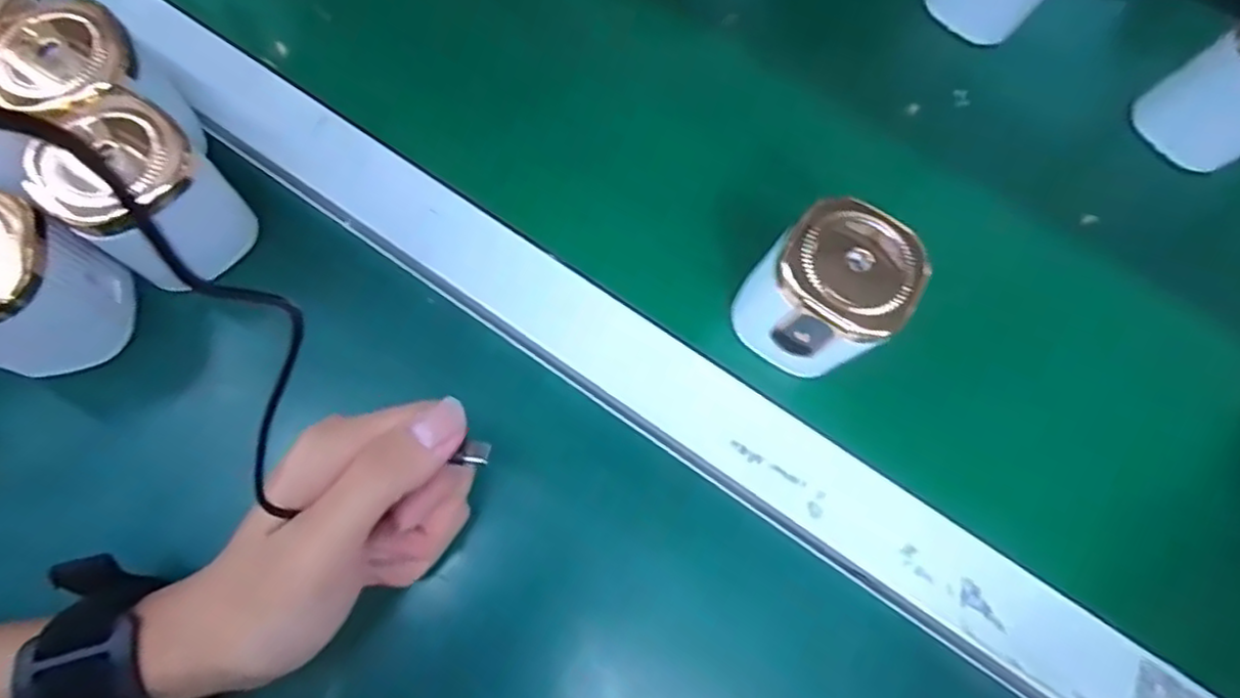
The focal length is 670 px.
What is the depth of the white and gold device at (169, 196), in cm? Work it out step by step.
Endpoints: (63, 115), (222, 274)
Real size ≈ 9.7 cm
Size in pixels = √((222 - 63)² + (274 - 115)²) = 225 px
Depth = focal length · real size / size in pixels = 670 · 9.7 / 225 = 28.9 cm
